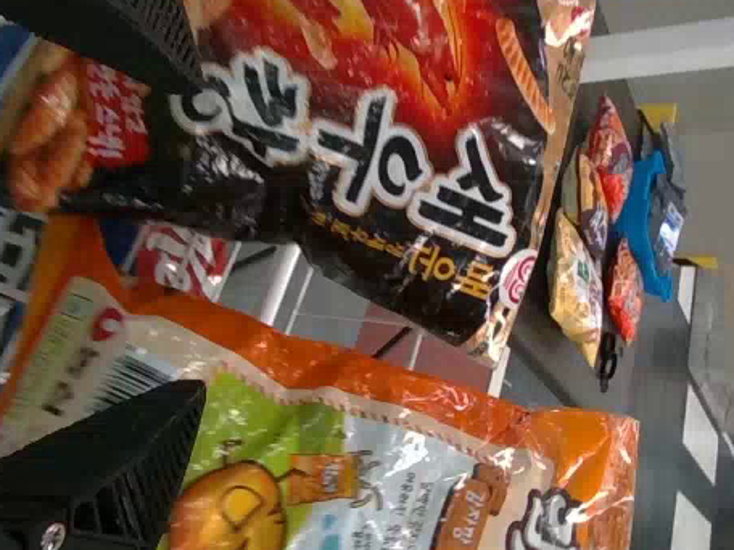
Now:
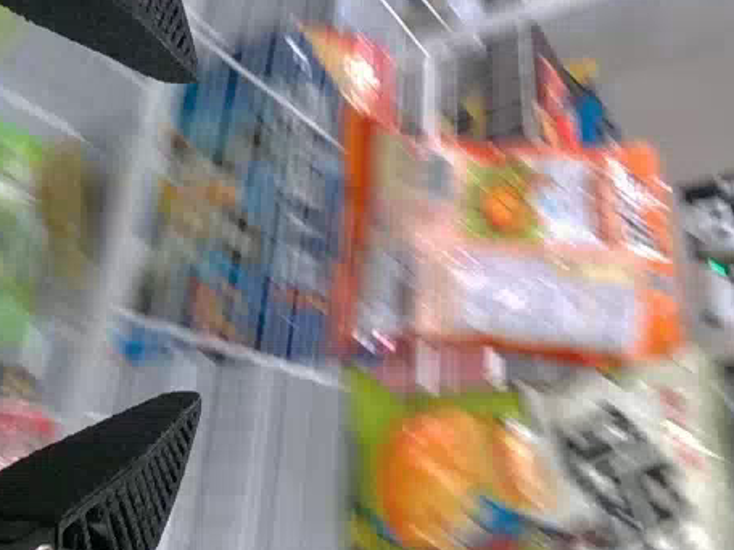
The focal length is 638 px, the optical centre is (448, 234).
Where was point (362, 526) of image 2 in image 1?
out of view
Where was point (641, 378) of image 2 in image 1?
out of view
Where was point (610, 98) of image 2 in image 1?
[681, 151]
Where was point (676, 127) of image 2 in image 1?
out of view
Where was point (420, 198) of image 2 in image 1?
hidden
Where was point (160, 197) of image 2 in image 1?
out of view
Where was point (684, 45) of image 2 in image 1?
out of view
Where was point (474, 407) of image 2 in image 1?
out of view
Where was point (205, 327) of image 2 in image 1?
out of view
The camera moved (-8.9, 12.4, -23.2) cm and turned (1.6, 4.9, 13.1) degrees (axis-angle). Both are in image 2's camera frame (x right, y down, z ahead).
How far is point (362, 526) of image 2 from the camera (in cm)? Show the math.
Match in image 1: out of view, so can't triangulate
Depth ≈ 34.0 cm
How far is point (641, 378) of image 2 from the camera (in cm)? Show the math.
Match in image 1: out of view, so can't triangulate
Depth ≈ 36.6 cm
